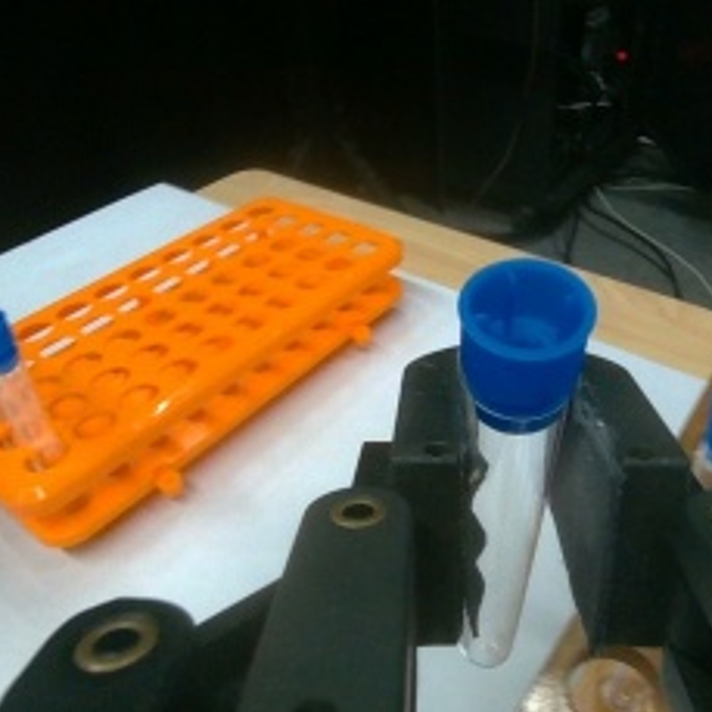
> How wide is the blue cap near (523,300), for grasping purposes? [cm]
~1.2 cm
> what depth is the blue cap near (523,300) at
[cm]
~7.1 cm
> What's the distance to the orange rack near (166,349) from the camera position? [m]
~0.331 m
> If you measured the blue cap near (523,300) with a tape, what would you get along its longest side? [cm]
~1.8 cm
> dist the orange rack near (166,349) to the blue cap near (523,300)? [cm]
~29.7 cm
